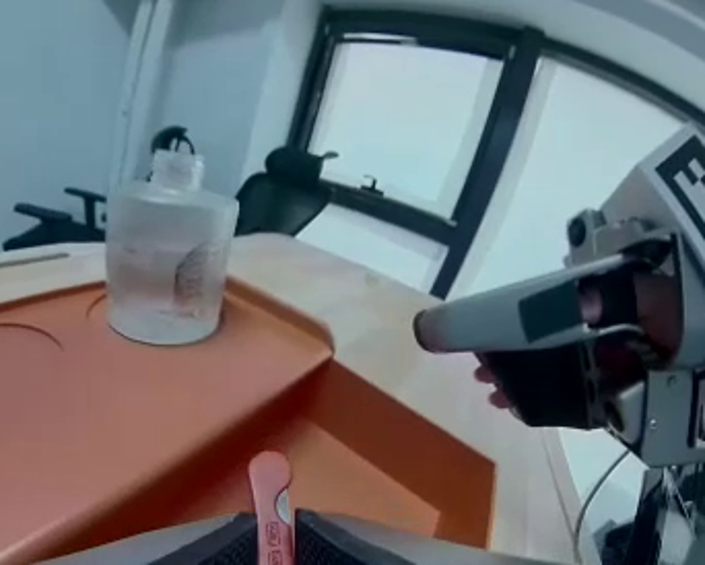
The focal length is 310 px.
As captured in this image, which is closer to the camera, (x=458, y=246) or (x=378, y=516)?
(x=378, y=516)

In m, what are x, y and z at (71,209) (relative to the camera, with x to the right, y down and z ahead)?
(-1.601, -0.543, 1.405)

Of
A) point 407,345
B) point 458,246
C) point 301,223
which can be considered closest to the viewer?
point 407,345

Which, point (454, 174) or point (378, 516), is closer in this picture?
point (378, 516)

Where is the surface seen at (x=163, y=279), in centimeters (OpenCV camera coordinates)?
(-8.1, -0.5, 12.1)

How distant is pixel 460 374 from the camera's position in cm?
42.1

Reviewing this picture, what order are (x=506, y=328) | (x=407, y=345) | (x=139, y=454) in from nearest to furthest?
(x=139, y=454) < (x=506, y=328) < (x=407, y=345)

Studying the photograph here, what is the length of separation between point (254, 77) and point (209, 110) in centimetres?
28.7

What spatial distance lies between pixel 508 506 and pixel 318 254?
0.691 metres

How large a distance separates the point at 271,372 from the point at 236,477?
6.4 centimetres

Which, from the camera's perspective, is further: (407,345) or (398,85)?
(398,85)

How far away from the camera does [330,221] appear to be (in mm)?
1539

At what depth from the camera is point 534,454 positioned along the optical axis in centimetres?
30.1

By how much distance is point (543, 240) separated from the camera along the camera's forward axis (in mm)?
1237

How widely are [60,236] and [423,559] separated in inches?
57.78

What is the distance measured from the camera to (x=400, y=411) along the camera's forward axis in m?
0.182

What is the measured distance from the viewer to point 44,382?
0.256 feet

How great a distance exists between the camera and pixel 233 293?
21.4 cm

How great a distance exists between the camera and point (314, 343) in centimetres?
19.3

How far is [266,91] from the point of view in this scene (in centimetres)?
127.9

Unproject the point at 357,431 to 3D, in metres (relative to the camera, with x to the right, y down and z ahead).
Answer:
(0.007, 0.098, 0.194)

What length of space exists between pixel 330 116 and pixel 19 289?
1.529 metres

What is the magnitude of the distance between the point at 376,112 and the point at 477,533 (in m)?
1.574
